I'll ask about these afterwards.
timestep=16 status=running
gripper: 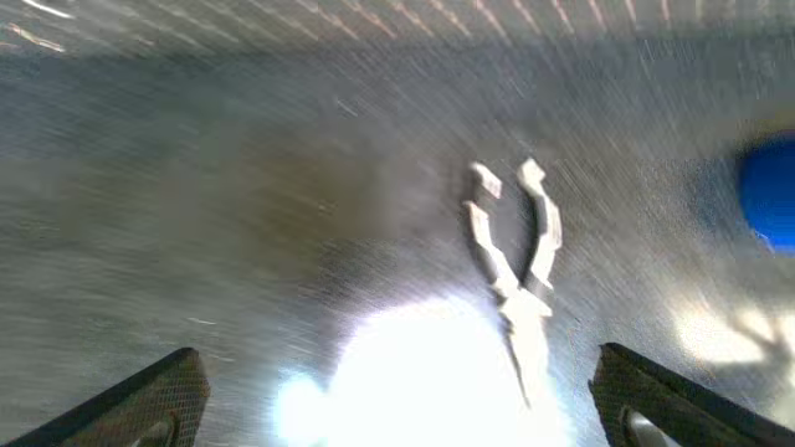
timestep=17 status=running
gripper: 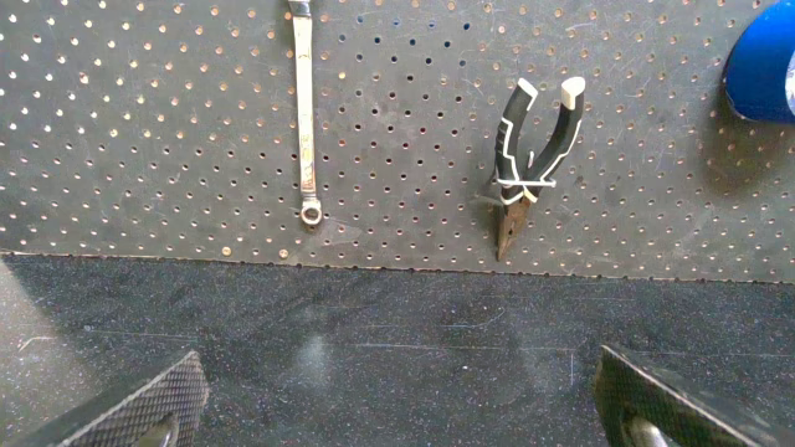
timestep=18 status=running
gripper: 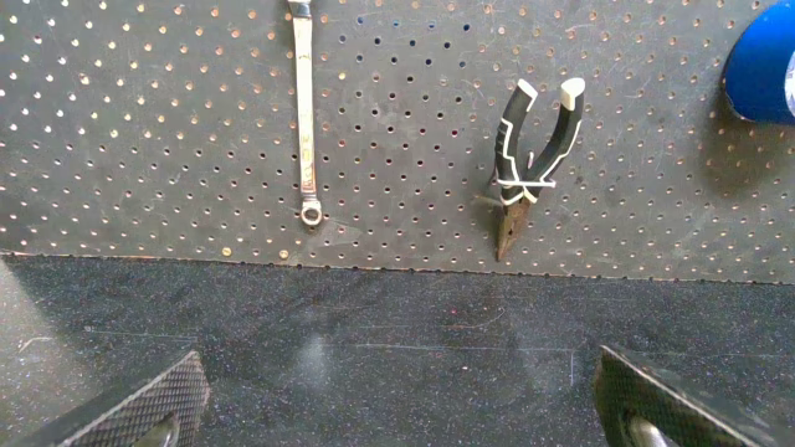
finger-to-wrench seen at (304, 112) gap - 10.3 inches
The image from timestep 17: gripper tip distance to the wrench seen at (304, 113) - 10.3 inches
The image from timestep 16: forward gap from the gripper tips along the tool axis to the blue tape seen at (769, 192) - 8.0 inches
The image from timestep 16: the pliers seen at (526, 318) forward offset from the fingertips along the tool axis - 5.8 inches
